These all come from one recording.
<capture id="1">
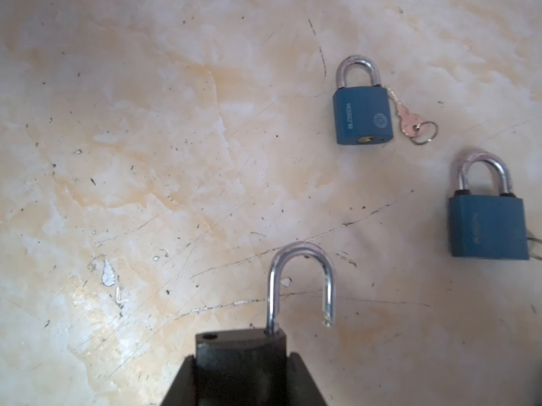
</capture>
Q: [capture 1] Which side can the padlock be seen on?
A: right
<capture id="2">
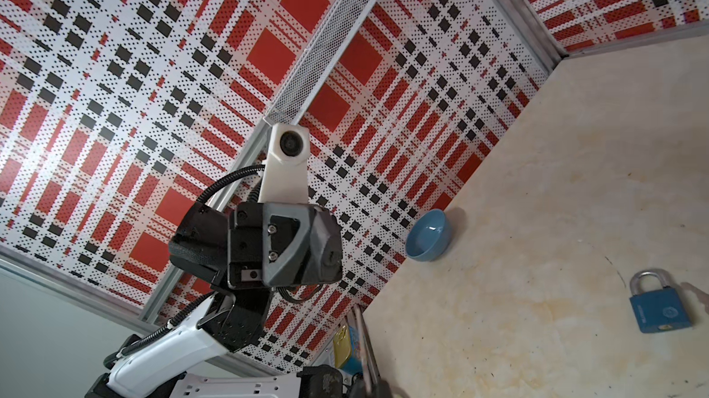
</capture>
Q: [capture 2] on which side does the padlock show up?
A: right
